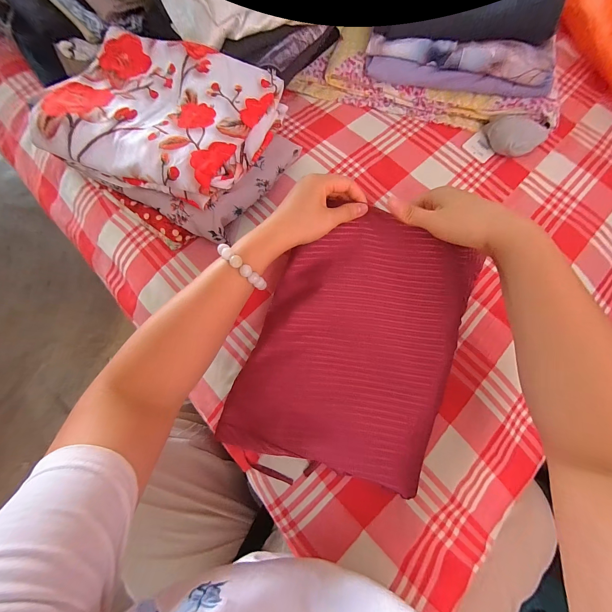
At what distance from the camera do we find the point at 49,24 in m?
0.449

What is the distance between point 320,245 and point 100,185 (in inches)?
14.90

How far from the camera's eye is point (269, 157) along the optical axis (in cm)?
40.4

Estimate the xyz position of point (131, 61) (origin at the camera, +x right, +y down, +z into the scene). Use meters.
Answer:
(-0.269, -0.377, 0.412)

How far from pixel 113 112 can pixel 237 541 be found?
0.655 m

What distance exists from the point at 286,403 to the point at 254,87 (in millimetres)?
422

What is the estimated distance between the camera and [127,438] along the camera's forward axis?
229mm

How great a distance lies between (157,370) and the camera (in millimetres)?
255

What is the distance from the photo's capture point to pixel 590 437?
21.7cm

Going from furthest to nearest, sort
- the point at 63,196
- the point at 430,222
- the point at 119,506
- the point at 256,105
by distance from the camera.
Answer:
the point at 63,196 → the point at 256,105 → the point at 430,222 → the point at 119,506

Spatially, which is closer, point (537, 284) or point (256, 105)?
point (537, 284)

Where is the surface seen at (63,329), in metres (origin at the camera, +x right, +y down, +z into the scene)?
(-0.810, 0.078, 0.890)

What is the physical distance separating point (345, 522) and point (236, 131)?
49.4 centimetres

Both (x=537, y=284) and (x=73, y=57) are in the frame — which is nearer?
(x=537, y=284)

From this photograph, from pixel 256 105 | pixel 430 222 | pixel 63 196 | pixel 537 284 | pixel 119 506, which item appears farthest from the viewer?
pixel 63 196

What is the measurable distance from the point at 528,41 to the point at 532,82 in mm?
68

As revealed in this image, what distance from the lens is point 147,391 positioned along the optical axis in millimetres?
247

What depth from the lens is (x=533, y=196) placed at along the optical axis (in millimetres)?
433

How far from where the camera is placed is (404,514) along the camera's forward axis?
30.2 cm

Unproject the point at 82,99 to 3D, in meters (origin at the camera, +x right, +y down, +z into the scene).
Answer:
(-0.316, -0.293, 0.378)

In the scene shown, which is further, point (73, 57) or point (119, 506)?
point (73, 57)

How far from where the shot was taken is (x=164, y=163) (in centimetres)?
32.9

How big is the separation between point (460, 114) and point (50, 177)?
74.0 cm
